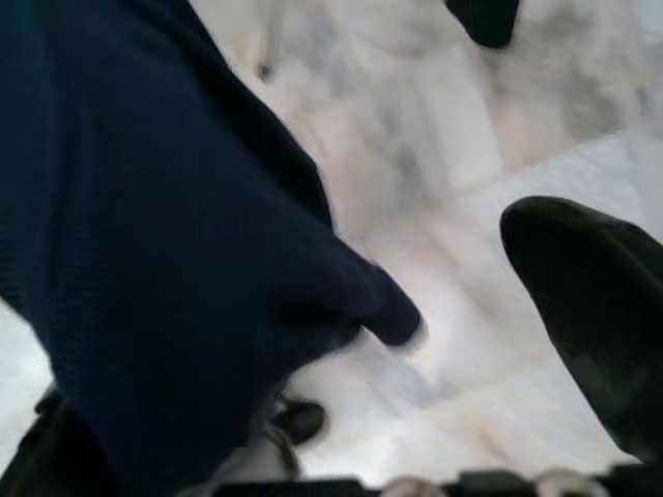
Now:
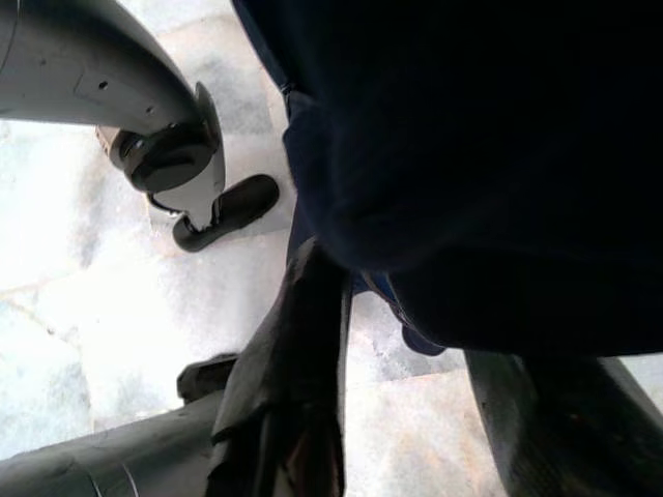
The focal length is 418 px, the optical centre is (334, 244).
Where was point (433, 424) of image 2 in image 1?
[449, 454]
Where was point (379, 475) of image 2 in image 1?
out of view
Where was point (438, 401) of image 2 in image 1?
[448, 429]
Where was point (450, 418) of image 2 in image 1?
[464, 445]
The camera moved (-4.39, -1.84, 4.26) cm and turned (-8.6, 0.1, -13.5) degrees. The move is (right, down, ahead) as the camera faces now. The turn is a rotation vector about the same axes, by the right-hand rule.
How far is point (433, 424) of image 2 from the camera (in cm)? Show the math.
Same point in image 1: (449, 454)
Lens distortion: small
With the camera's turn undone = (449, 454) rotated by (8.6, -0.1, 13.5) degrees = (399, 400)
Shift in x = 399 - 433 = -34 px
Pixels from centre = 399 - 334 = 65 px
Depth = (focal length × move right - pixels from centre × move ahead) / shift = (418 × (-4.39) - 65 × 4.26) / (-34) = (-1835.02 - 276.9) / (-34) = -2111.92 / (-34) = 62.1 cm
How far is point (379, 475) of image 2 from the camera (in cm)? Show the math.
Same point in image 1: out of view, so can't triangulate
Depth ≈ 62.8 cm
